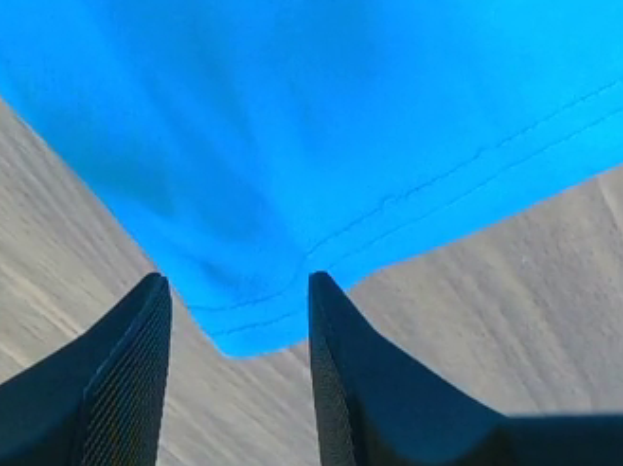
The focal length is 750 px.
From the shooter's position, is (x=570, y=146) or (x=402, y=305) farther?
(x=402, y=305)

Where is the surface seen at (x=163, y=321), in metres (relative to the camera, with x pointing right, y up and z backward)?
(-0.026, -0.016, -0.133)

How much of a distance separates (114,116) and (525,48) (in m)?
0.09

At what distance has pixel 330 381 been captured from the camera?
95 mm

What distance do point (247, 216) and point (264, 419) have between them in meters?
0.08

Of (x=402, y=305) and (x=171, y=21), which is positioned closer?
(x=171, y=21)

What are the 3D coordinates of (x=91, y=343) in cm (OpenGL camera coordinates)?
(-3.1, -1.6, -10.5)

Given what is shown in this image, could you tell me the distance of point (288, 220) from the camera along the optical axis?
0.610ft

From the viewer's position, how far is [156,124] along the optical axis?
16.1 centimetres

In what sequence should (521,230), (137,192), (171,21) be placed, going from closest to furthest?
(171,21) < (137,192) < (521,230)

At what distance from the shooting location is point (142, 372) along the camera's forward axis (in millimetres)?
113

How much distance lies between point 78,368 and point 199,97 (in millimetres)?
79

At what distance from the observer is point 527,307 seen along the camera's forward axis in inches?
8.81

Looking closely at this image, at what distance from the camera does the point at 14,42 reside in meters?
0.14

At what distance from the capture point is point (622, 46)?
16.9 cm

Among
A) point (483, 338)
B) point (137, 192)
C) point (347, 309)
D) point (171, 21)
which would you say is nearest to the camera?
point (347, 309)

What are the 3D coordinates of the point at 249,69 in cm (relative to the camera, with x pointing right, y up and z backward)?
(-1.3, 3.5, -15.6)

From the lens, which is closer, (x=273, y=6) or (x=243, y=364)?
(x=273, y=6)

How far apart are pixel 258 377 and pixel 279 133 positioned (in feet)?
0.28

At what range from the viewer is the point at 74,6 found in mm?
140

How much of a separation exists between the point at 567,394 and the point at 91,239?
167mm

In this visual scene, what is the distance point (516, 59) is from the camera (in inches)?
6.58
